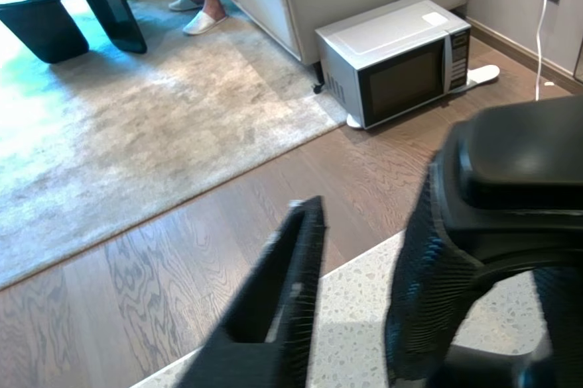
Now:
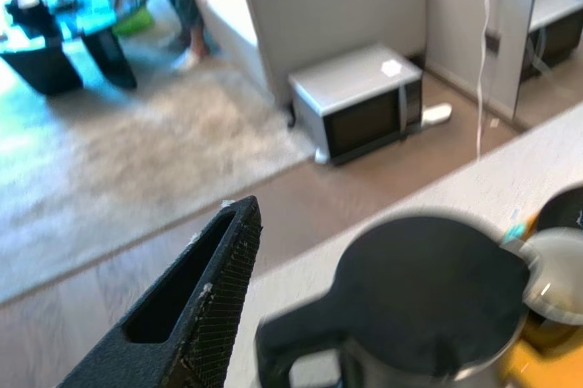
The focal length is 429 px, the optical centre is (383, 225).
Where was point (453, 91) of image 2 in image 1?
[499, 50]
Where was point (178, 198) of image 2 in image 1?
[194, 170]
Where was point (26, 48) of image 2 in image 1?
[22, 1]
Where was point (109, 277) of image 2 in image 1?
[119, 257]
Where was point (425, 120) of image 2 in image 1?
[470, 81]
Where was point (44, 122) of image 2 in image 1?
[48, 90]
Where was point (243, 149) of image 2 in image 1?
[264, 116]
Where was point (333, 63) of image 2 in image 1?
[366, 16]
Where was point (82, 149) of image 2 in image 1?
[88, 119]
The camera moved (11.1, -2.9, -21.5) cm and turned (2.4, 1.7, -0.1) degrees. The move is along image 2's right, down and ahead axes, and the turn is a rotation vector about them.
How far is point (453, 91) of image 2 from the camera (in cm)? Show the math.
In image 1: (499, 50)
Lens distortion: small
With the camera's turn undone = (499, 50) rotated by (-2.4, -1.7, 0.1) degrees = (484, 72)
Disparity in x = 484 - 453 = 31 px
Pixels from centre = 484 - 383 = 101 px
Depth = (focal length * move right - pixels from centre * move ahead) / disparity = (429 * 11.1 - 101 * (-21.5)) / 31 = (4761.9 - (-2171.5)) / 31 = 6933.4 / 31 = 223.7 cm
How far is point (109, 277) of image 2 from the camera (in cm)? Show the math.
In image 1: (119, 257)
Lens distortion: small
With the camera's turn undone = (119, 257) rotated by (-2.4, -1.7, 0.1) degrees = (100, 275)
Disparity in x = 100 - 109 = -9 px, too small to triangulate
Depth by eye: about 156.3 cm
